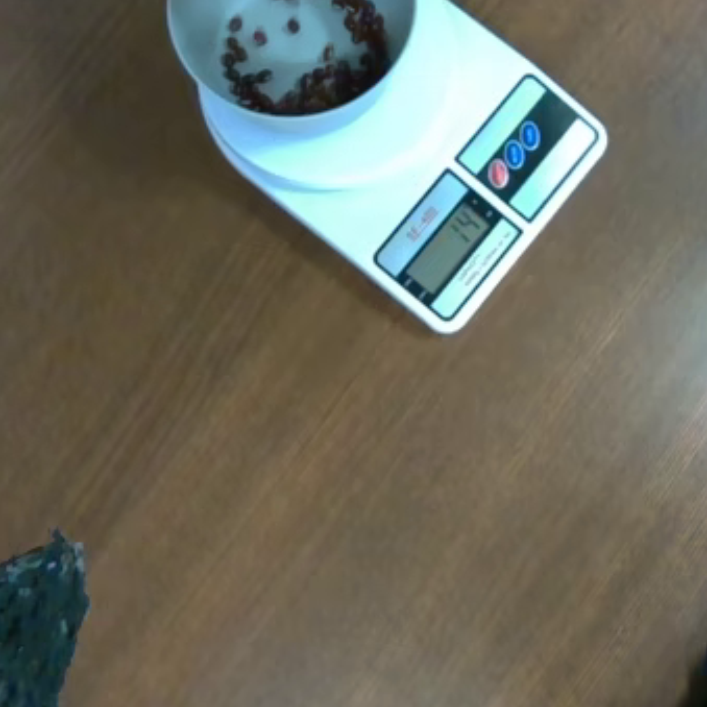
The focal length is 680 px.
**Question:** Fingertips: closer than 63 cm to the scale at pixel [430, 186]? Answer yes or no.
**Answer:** yes

